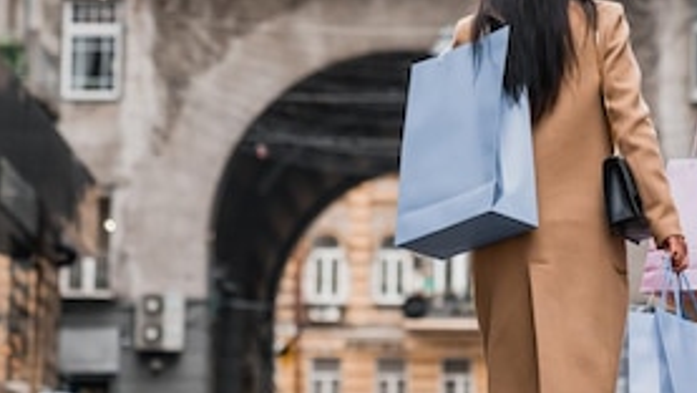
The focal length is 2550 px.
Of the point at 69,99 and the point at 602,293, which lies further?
the point at 69,99

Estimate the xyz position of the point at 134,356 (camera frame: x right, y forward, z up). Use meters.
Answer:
(-3.77, 45.06, -2.82)

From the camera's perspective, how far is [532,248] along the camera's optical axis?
745 cm

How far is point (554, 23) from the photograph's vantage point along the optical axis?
761 cm

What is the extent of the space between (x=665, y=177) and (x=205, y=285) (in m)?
37.8

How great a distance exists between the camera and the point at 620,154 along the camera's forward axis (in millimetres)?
7541

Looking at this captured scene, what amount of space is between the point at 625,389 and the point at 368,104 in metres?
43.3

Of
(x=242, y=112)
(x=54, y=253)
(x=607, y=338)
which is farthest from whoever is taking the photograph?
(x=242, y=112)

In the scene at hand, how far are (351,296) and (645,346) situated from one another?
7133 centimetres

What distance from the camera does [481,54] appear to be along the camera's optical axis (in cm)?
762

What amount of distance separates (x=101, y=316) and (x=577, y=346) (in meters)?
38.2

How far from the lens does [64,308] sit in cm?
4537

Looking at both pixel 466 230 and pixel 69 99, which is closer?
pixel 466 230

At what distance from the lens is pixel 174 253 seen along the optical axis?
4532cm

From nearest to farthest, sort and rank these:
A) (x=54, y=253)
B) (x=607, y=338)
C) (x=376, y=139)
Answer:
(x=607, y=338)
(x=54, y=253)
(x=376, y=139)

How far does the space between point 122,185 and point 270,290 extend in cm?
1281

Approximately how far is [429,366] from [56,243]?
154 feet

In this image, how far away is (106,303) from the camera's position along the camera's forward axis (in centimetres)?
4535

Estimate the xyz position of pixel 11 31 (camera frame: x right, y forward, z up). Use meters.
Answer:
(-5.43, 41.30, 2.65)

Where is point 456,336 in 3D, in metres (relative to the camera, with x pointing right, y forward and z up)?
(3.28, 77.12, -4.23)

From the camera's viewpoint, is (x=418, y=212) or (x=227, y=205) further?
(x=227, y=205)

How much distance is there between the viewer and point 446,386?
77.9m

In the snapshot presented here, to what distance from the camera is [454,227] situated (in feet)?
24.3
